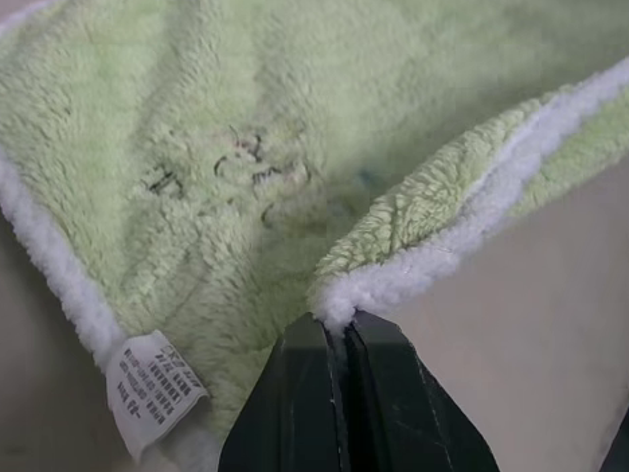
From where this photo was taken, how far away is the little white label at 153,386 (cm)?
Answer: 10.8
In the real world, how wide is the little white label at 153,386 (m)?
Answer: 0.019
